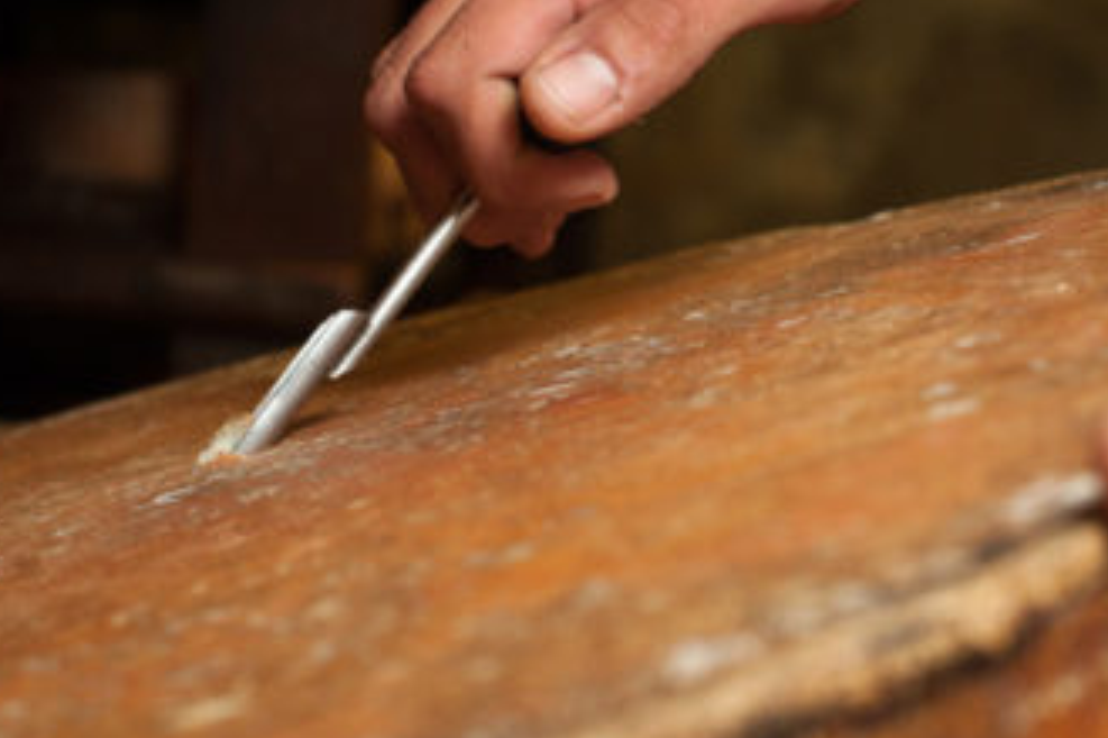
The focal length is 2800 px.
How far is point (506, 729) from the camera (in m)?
0.33
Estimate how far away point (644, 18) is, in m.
0.52
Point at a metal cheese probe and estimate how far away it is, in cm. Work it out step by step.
Position in the image: (348, 335)
Endpoints: (237, 453), (476, 200)
Apparent span = √((476 - 237)² + (453 - 200)²) = 348 px
Real span ≈ 6.5 cm
Distance from the camera = focal length × real span / apparent span = 2800 × 6.5 / 348 = 52.3 cm
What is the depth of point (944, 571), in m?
0.34
